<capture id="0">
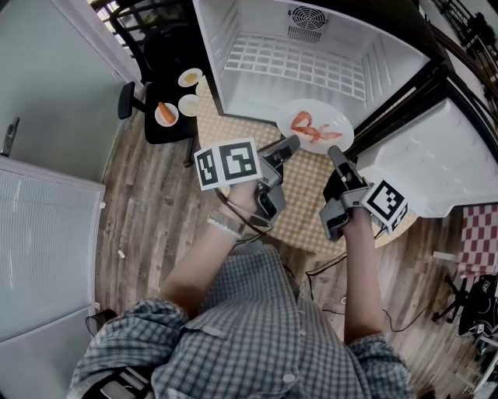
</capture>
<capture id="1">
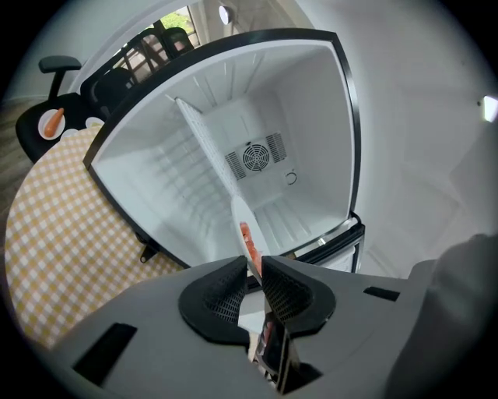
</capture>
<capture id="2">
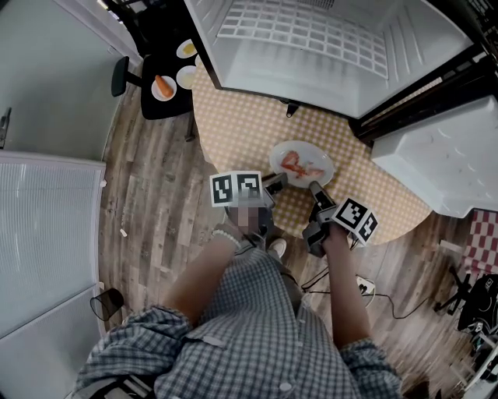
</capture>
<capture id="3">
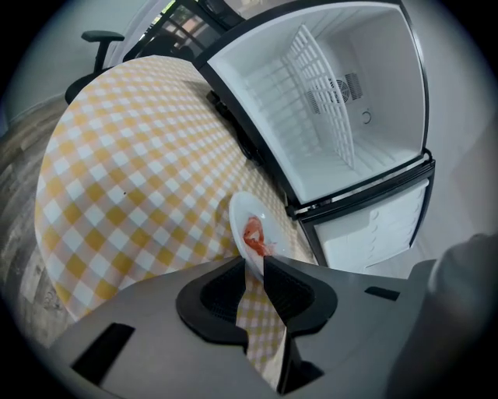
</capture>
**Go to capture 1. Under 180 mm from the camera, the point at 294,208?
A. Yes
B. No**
B

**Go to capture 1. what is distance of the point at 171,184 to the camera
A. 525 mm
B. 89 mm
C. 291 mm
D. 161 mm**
C

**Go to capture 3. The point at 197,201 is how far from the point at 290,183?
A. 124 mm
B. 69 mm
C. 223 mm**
C

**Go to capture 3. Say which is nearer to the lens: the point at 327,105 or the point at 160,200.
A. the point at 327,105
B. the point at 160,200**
B

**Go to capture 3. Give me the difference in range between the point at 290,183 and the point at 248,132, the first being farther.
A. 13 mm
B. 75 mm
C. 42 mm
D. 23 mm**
B

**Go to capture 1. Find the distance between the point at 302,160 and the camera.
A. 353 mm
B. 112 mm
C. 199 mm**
A

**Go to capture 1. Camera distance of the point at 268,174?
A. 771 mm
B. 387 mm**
B

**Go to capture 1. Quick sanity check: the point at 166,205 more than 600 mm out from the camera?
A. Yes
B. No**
B

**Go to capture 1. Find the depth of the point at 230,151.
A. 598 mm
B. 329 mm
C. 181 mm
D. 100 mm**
B

